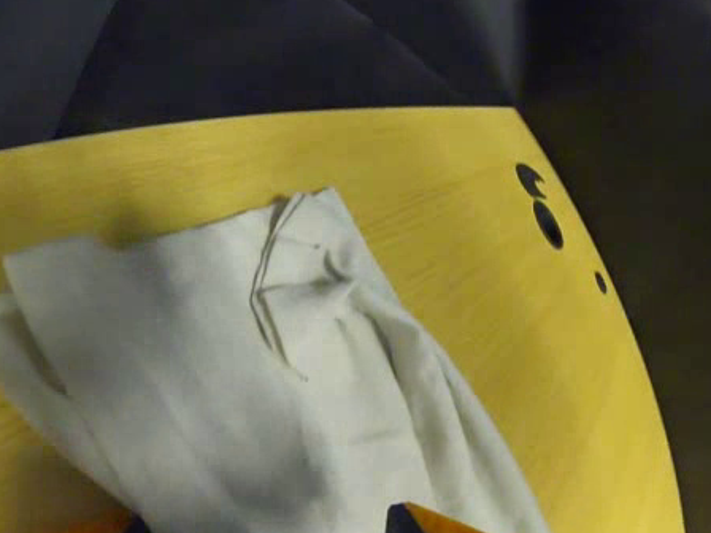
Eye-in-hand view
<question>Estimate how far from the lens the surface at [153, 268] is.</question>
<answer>The depth is 0.151 metres.</answer>
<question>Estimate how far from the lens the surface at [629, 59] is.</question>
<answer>The depth is 0.454 metres.</answer>
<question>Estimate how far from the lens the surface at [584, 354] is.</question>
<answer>The depth is 0.441 metres.</answer>
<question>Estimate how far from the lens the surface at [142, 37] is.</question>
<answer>The depth is 0.530 metres.</answer>
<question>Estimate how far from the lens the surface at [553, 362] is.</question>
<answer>The depth is 0.377 metres.</answer>
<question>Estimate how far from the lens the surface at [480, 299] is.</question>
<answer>The depth is 0.323 metres.</answer>
